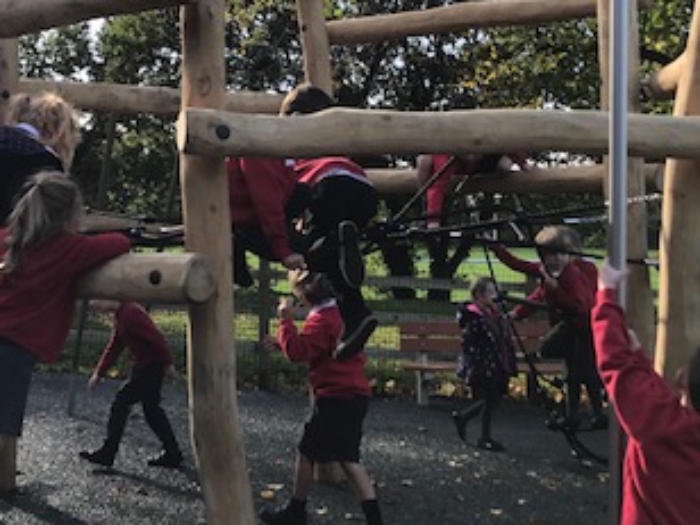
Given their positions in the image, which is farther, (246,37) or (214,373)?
(246,37)

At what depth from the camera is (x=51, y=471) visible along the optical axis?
7.30 metres

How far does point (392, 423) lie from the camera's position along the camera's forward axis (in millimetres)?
10215

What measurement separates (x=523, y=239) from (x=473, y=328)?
3.10m

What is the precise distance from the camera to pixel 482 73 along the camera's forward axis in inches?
602

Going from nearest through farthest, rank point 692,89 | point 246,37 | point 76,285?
1. point 76,285
2. point 692,89
3. point 246,37

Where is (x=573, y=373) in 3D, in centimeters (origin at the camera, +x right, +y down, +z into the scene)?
(171, 86, 875)

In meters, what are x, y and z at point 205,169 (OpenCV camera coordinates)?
(-0.52, -0.33, 3.88)

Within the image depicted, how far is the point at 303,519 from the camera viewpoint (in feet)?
20.4

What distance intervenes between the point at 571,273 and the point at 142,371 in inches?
121

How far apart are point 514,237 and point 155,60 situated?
730 inches

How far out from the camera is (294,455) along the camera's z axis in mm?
8314

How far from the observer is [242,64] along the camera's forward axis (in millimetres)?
22791

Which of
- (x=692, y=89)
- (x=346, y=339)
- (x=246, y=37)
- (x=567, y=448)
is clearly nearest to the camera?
(x=692, y=89)

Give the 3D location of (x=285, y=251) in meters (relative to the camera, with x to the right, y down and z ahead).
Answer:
(-0.28, -0.05, 4.74)

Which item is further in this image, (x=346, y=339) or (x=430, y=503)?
(x=430, y=503)

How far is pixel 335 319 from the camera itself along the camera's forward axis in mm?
5998

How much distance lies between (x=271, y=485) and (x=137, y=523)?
1.34 metres

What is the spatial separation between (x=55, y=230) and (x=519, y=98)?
11.8 metres

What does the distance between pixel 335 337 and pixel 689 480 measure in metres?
3.16

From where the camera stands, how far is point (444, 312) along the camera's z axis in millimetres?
24586

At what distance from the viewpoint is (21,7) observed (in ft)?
13.0

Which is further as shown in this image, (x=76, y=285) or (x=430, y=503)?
(x=430, y=503)
